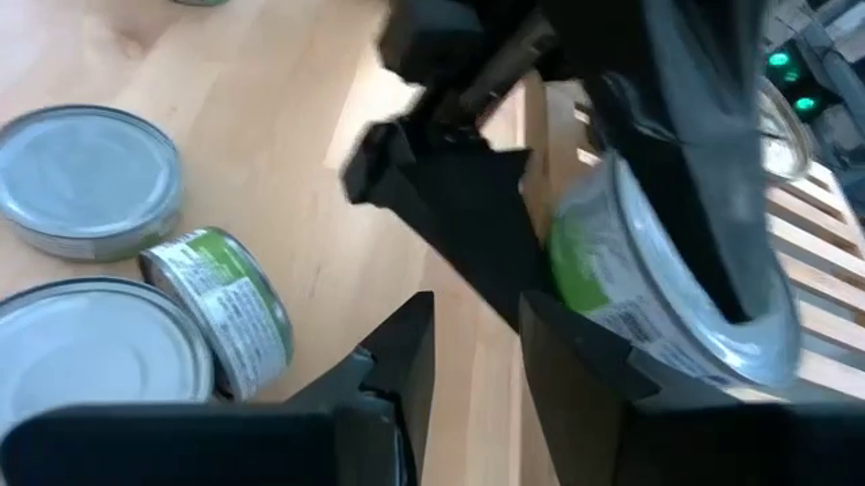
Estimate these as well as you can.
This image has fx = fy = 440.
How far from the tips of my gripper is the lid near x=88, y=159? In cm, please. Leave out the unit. 24.2
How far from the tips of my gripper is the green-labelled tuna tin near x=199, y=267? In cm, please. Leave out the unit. 13.2
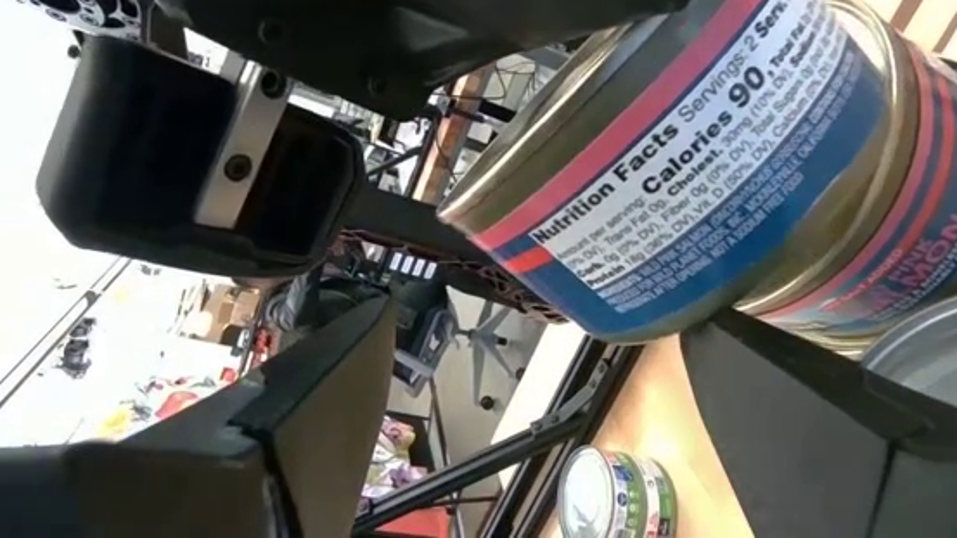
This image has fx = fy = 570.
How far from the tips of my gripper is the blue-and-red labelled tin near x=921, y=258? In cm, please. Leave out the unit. 8.0
